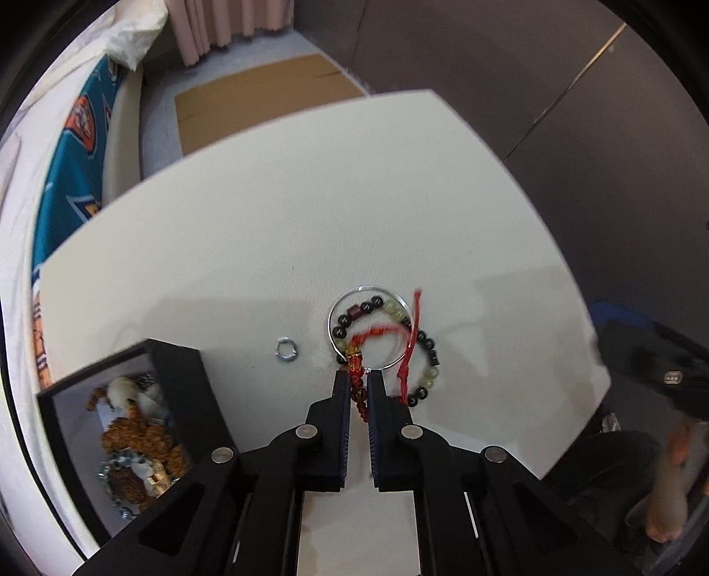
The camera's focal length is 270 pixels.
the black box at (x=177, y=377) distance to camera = 10cm
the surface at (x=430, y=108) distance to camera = 21cm
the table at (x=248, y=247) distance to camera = 16cm
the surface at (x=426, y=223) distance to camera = 18cm
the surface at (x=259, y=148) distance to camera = 17cm
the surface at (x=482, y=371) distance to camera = 16cm
